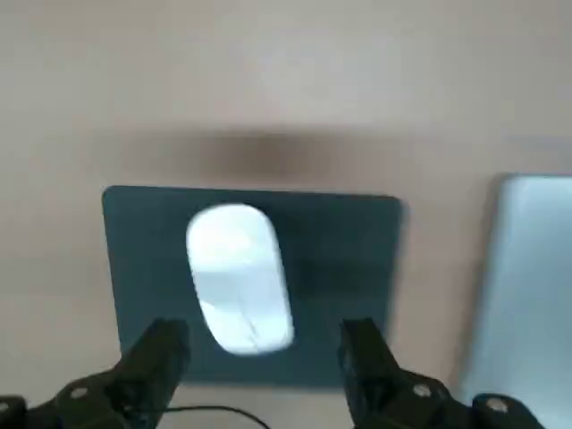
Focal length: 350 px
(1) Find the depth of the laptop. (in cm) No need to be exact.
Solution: ~24 centimeters
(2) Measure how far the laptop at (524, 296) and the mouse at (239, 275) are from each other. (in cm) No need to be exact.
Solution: ~20 centimeters
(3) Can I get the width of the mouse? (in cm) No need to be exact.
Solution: ~6 centimeters
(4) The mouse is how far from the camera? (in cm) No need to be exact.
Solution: ~22 centimeters
